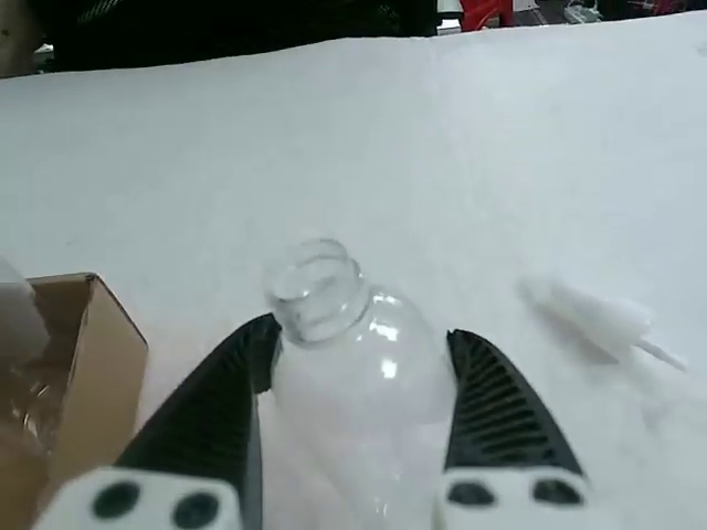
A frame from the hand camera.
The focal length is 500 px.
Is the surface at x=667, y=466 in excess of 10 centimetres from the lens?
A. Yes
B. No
A.
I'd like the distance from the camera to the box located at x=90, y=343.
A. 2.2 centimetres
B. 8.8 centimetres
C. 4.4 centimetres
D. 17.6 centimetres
D.
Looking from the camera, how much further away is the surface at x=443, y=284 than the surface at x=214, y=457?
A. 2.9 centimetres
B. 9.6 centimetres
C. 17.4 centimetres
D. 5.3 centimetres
C.
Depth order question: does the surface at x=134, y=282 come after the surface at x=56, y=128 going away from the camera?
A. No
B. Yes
A.
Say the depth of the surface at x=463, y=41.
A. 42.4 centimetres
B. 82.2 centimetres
A.
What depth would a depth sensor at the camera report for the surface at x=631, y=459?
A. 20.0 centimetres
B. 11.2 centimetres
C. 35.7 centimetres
A.
